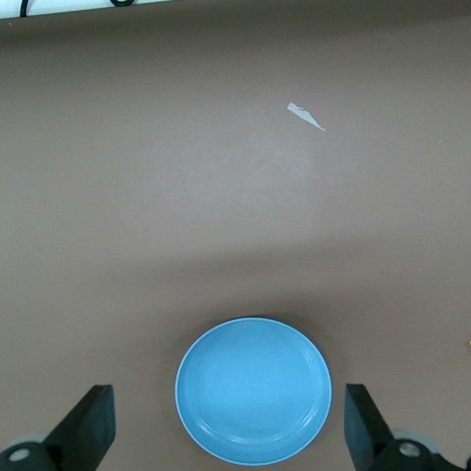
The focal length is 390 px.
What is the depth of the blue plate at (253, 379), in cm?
49.7
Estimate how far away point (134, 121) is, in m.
0.488
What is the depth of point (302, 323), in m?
0.513
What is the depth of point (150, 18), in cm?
47.5
